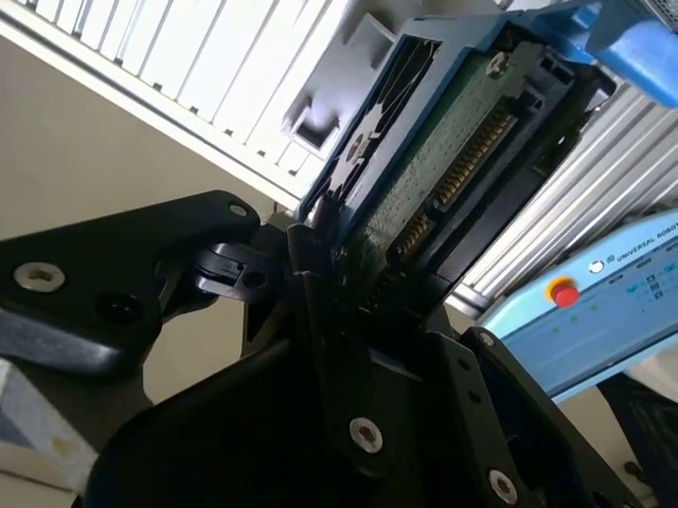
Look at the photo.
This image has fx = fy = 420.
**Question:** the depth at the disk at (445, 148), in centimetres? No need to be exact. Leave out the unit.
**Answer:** 10

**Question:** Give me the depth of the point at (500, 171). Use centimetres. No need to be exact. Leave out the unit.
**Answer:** 9

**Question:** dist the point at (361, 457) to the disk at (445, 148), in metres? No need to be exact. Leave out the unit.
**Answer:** 0.07

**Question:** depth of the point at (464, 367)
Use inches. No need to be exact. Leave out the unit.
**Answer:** 4

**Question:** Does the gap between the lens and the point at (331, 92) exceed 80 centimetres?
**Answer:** No

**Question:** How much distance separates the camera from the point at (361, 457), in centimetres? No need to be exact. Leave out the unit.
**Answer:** 6

